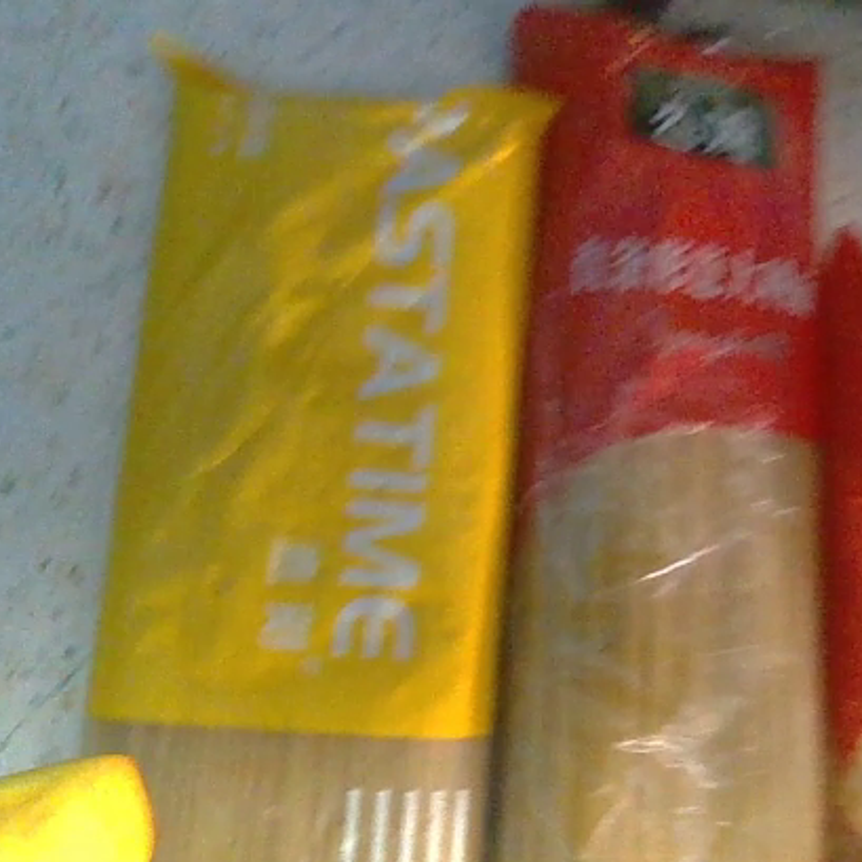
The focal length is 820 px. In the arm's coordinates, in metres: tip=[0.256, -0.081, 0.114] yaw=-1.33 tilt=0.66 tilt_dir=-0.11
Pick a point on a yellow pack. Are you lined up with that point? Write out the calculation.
Yellow pack: at (312, 521)
Where the gripper would land, going straight down: (452, 721)
Gap right in the picture ≈ -0.030 m
Gap up in the picture ≈ 0.040 m
Picture right, in the arm's axes = (cos(yaw), sin(yaw)) = (cos(-1.33), sin(-1.33)) = (0.238, -0.971)
Picture up, in the arm's axes = (-sin(yaw), cos(yaw)) = (0.971, 0.238)
Move = gap right × picture right + gap up × picture up = -0.030 × (0.238, -0.971) + 0.040 × (0.971, 0.238) = (0.032, 0.039) m
Target = tip + move = (0.256, -0.081) + (0.032, 0.039) = (0.288, -0.042) m
Distance to move = √(0.032² + 0.039²) = 0.050 m
Lined up (within 0.02 m)? 0.050 ≥ 0.02, so no
